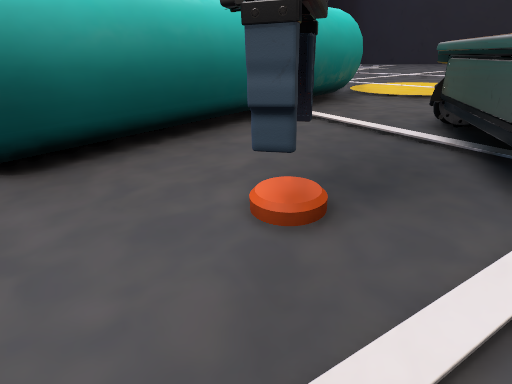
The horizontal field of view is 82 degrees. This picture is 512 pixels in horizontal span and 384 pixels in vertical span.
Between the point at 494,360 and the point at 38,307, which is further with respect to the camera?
the point at 38,307

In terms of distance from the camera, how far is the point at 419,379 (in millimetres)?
116

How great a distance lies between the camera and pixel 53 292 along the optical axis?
0.180m

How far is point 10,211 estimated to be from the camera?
282 millimetres

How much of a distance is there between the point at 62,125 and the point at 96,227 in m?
0.220

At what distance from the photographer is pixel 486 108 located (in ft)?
1.041

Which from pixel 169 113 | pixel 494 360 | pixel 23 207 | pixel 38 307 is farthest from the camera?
pixel 169 113

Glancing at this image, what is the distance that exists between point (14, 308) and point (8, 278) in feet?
0.115

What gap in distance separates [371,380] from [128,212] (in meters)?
0.232

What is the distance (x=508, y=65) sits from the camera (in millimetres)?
282

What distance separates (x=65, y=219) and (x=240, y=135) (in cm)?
32.4

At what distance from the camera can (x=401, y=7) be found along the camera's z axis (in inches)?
124.56

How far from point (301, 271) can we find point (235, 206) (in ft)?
0.347

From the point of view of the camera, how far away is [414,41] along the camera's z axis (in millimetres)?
3128

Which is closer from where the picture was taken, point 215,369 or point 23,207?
point 215,369

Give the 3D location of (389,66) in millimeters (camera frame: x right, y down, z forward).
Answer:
(1300, -1222, 2884)

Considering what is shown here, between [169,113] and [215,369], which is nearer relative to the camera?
[215,369]

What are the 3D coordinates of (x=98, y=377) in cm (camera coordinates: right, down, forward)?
(-6.9, 8.2, 13.1)

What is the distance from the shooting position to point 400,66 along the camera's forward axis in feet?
9.210

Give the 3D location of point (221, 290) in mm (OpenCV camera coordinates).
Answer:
(-21, 59, 177)

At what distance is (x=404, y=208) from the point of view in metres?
0.262

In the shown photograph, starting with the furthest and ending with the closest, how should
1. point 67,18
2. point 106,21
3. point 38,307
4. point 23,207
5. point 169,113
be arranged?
point 169,113, point 106,21, point 67,18, point 23,207, point 38,307

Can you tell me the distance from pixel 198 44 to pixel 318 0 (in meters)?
0.368
